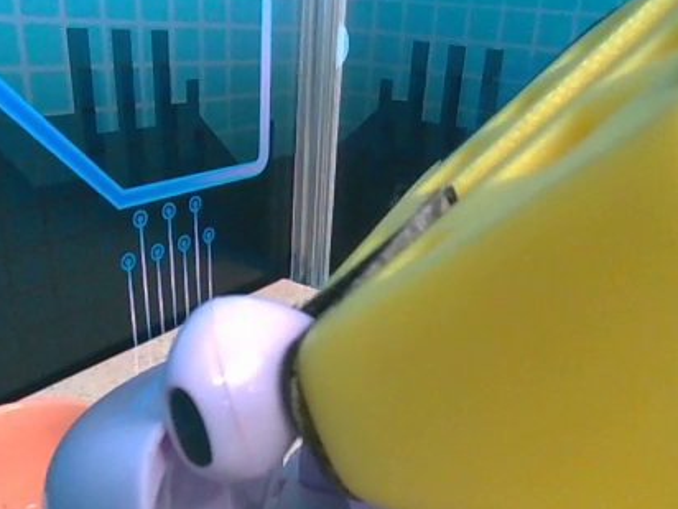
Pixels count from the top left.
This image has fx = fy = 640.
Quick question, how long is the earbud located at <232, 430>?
1.5 centimetres.
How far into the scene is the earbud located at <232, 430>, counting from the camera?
4.9 centimetres.
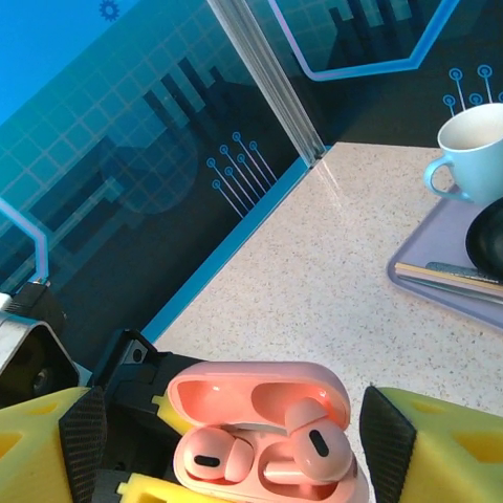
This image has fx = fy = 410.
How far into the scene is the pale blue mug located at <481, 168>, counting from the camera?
46.5 centimetres.
